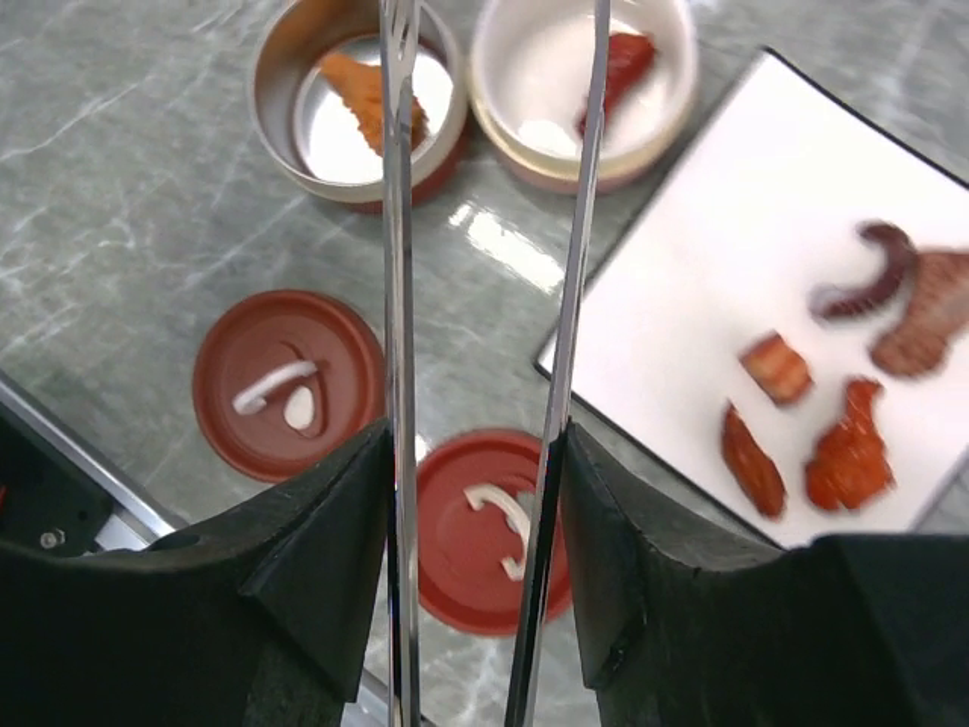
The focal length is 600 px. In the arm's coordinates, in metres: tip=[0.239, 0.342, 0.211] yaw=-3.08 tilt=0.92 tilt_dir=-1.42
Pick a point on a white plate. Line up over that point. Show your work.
White plate: at (748, 226)
Going straight down, the gripper lands at: (530, 405)
Offset right in the image ≈ 0.121 m
Offset up in the image ≈ 0.099 m
Image right, in the arm's axes = (cos(yaw), sin(yaw)) = (cos(-3.08), sin(-3.08)) = (-0.998, -0.062)
Image up, in the arm's axes = (-sin(yaw), cos(yaw)) = (0.062, -0.998)
Move = offset right × image right + offset up × image up = 0.121 × (-0.998, -0.062) + 0.099 × (0.062, -0.998) = (-0.115, -0.106) m
Goal = tip + move = (0.239, 0.342) + (-0.115, -0.106) = (0.124, 0.236) m
Distance to move = √((-0.115)² + (-0.106)²) = 0.156 m
Lined up before moving (within 0.02 m)? 0.156 ≥ 0.02, so no
